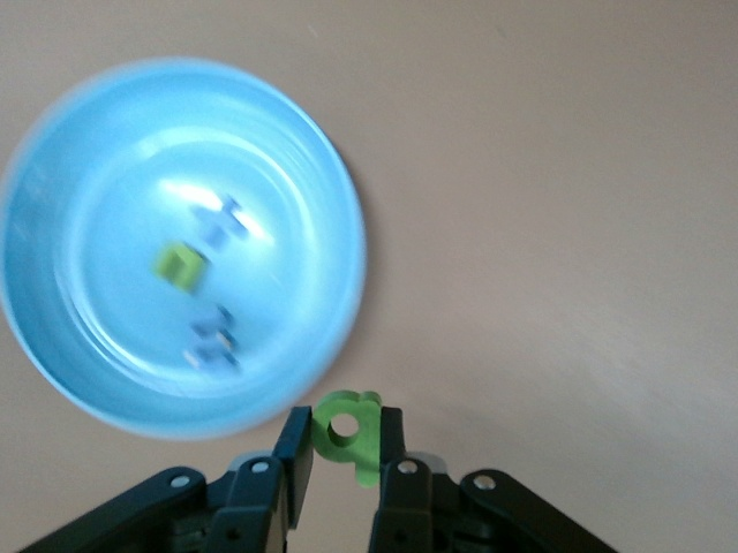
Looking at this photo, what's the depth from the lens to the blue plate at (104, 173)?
Around 25.5 cm.
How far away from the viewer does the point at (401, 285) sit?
Around 25.8 cm.
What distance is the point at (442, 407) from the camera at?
Around 25.7 cm.
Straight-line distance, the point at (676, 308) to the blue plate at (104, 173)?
Around 33.7 cm.
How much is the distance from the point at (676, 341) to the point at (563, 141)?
Around 13.2 cm.
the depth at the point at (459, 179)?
Around 25.7 cm.
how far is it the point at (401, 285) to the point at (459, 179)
Around 6.9 cm.
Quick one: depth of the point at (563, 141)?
Around 25.5 cm.
